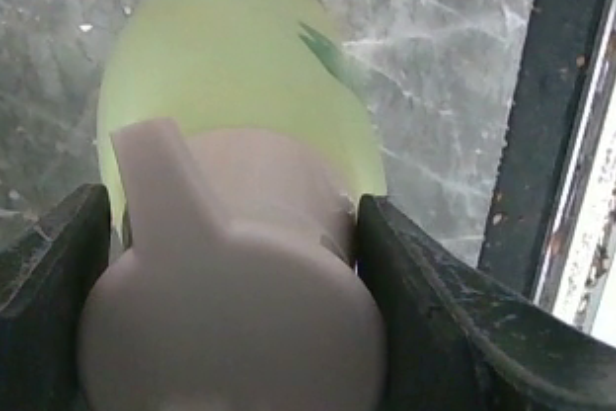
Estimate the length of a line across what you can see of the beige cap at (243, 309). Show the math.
Physical span ≈ 4.4 cm
Edges: (89, 295), (381, 323)
Span in pixels = √((381 − 89)² + (323 − 295)²) = 293 px
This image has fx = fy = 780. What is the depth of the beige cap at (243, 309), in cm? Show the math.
Depth = focal length × physical span / span in pixels = 780 × 4.4 / 293 = 11.7 cm
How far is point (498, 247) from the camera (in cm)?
33.2
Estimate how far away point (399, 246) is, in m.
0.12
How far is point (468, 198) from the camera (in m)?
0.31
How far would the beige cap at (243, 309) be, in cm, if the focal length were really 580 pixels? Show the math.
Depth = focal length × physical span / span in pixels = 580 × 4.4 / 293 = 8.7 cm
